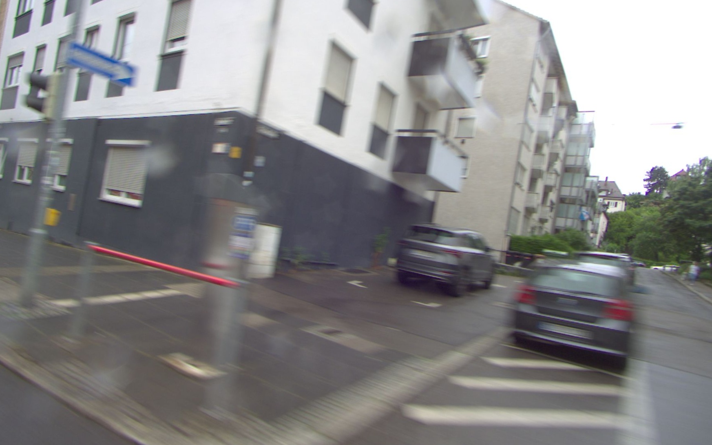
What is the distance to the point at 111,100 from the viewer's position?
425 inches

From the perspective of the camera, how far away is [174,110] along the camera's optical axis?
9030mm

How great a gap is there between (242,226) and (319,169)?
6.31 m

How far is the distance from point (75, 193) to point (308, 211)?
23.5 ft

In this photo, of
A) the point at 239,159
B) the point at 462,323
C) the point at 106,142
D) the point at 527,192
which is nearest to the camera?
the point at 462,323

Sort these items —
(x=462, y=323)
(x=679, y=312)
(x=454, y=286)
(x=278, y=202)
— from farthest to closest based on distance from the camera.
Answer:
(x=679, y=312)
(x=454, y=286)
(x=278, y=202)
(x=462, y=323)

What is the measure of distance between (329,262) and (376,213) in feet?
8.05

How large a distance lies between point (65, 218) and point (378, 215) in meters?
9.29

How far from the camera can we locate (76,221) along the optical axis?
36.8 feet

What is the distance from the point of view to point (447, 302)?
912 centimetres

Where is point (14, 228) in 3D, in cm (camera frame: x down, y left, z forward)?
(21, 1211, 1392)

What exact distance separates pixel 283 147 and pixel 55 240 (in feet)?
27.2

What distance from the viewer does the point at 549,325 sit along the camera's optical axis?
19.0 feet

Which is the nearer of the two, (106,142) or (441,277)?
(441,277)

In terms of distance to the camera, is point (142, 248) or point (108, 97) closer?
point (142, 248)

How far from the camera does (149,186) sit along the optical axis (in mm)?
9194

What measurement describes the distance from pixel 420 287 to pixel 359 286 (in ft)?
6.45

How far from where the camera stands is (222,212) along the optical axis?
145 inches

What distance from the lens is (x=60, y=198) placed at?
1194 cm

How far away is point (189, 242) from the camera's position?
26.4ft

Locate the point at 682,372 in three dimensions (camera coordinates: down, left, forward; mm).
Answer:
(2217, -5010, 6253)

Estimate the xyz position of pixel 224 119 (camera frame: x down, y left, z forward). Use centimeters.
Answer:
(-195, 260, 796)

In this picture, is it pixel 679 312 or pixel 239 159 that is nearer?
pixel 239 159
